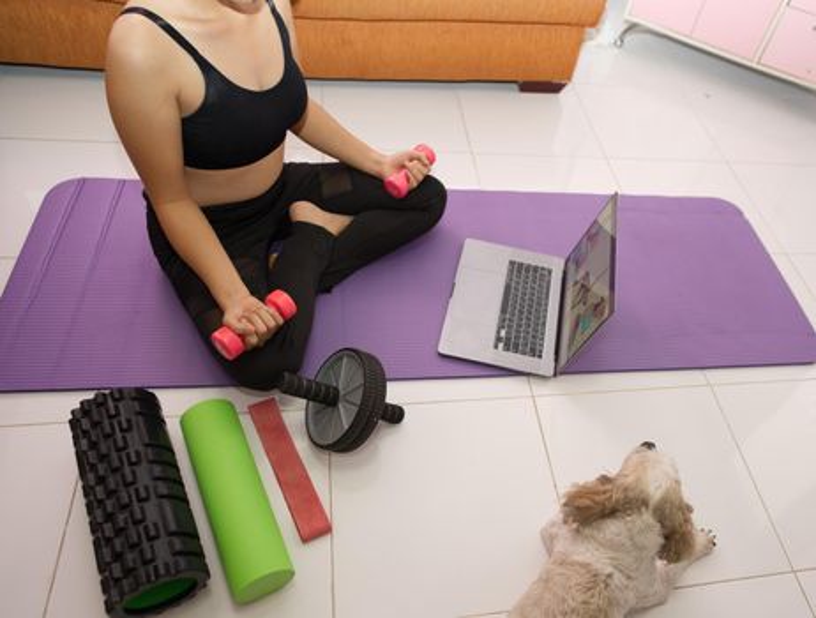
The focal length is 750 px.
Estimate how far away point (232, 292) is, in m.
1.177
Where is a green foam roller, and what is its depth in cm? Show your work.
Position in the image: (235, 502)
Opposite edges: (204, 401), (265, 594)
Apparent span = sqrt((265 - 204)^2 + (594 - 401)^2) = 202 px
Real span ≈ 29.8 cm
Depth = focal length * real span / apparent span = 750 * 29.8 / 202 = 110.6 cm
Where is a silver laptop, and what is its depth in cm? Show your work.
Position in the image: (532, 301)
Opposite edges: (438, 346), (613, 260)
Apparent span = sqrt((613 - 438)^2 + (346 - 260)^2) = 195 px
Real span ≈ 36.5 cm
Depth = focal length * real span / apparent span = 750 * 36.5 / 195 = 140.4 cm
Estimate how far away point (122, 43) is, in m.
0.989
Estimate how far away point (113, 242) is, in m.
1.460
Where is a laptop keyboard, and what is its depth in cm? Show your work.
Position in the image: (523, 309)
Opposite edges: (518, 354), (528, 263)
Apparent span = sqrt((528 - 518)^2 + (354 - 263)^2) = 92 px
Real span ≈ 17.1 cm
Depth = focal length * real span / apparent span = 750 * 17.1 / 92 = 139.4 cm
